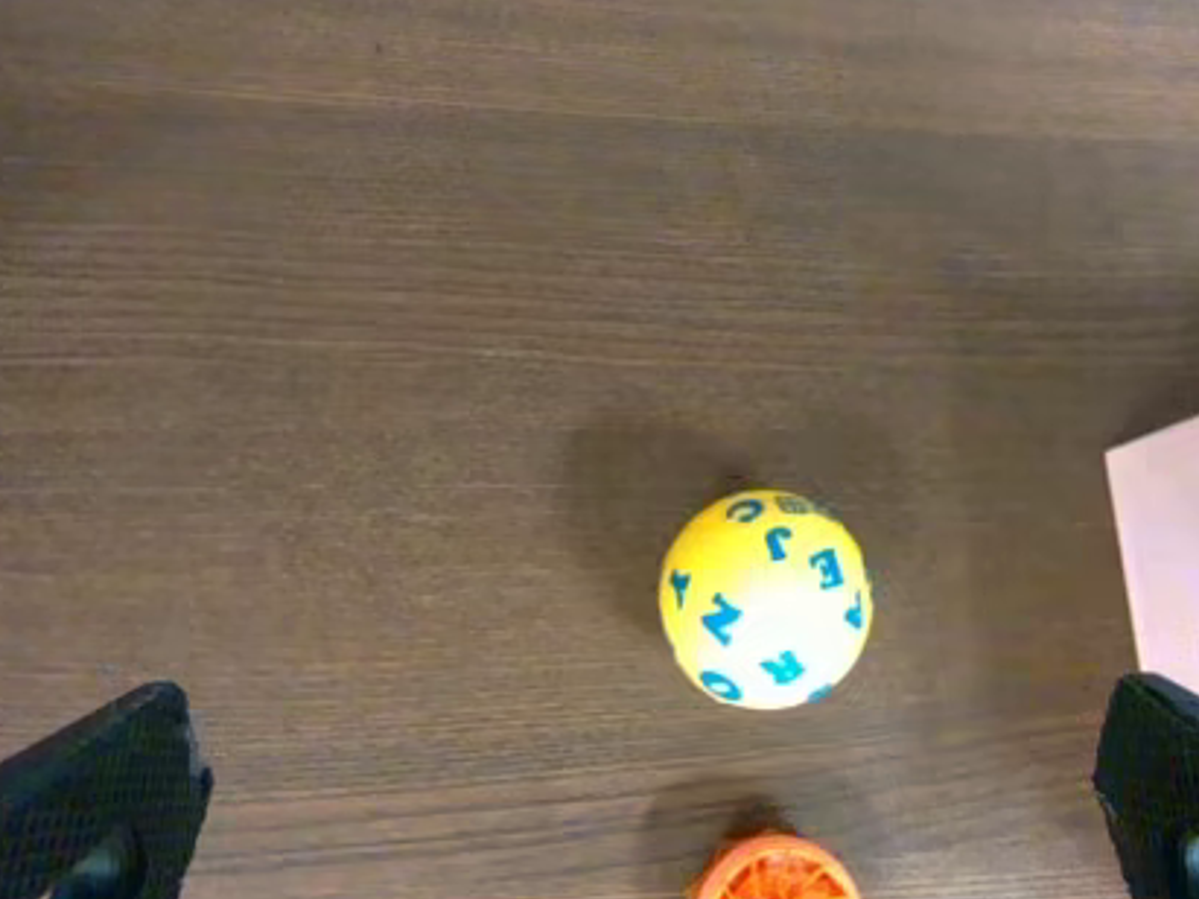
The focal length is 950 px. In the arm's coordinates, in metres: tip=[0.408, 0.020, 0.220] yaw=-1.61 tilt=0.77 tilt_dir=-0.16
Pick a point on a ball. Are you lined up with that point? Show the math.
Ball: pixel (762, 593)
Going straight down, the gripper lands at: (573, 706)
Error right in the image: about 0.051 m
Error up in the image: about 0.032 m
Image right, in the arm's axes = (cos(yaw), sin(yaw)) = (cos(-1.61), sin(-1.61)) = (-0.039, -0.999)
Image up, in the arm's axes = (-sin(yaw), cos(yaw)) = (0.999, -0.039)
Move = error right * image right + error up * image up = 0.051 * (-0.039, -0.999) + 0.032 * (0.999, -0.039) = (0.030, -0.052) m
Target = tip + move = (0.408, 0.020) + (0.030, -0.052) = (0.438, -0.032) m
Length of the move = sqrt(0.030^2 + (-0.052)^2) = 0.060 m
Lined up (within 0.02 m)? 0.060 >= 0.02, so no
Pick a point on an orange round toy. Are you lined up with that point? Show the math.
Orange round toy: pixel (777, 877)
Going straight down, the gripper lands at: (573, 706)
Error right in the image: about 0.063 m
Error up in the image: about -0.049 m
Image right, in the arm's axes = (cos(yaw), sin(yaw)) = (cos(-1.61), sin(-1.61)) = (-0.039, -0.999)
Image up, in the arm's axes = (-sin(yaw), cos(yaw)) = (0.999, -0.039)
Move = error right * image right + error up * image up = 0.063 * (-0.039, -0.999) + (-0.049) * (0.999, -0.039) = (-0.051, -0.061) m
Target = tip + move = (0.408, 0.020) + (-0.051, -0.061) = (0.357, -0.041) m
Length of the move = sqrt((-0.051)^2 + (-0.061)^2) = 0.080 m
Lined up (within 0.02 m)? 0.080 >= 0.02, so no
